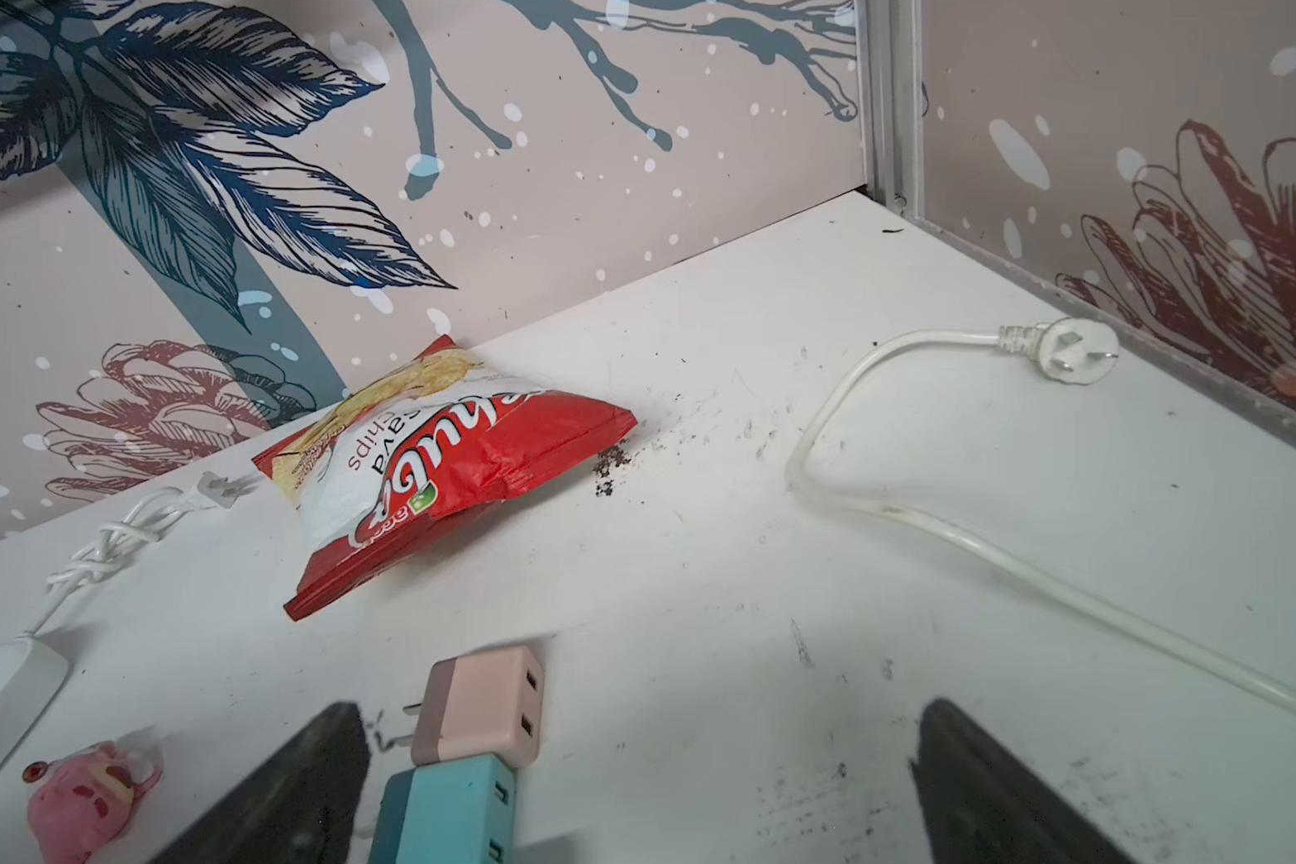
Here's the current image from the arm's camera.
Query: Does a 10 cm opening suffice to grasp the pink charger seen at x=480, y=712 across its width?
Result: Yes.
Query: Which is further off, the blue socket block seen at x=441, y=849 or the chip bag seen at x=453, y=436?
Result: The chip bag is further away.
Query: Please tell me the depth of the pink charger seen at x=480, y=712 as seen from the camera. Use cm.
Result: I'd say 22.6 cm.
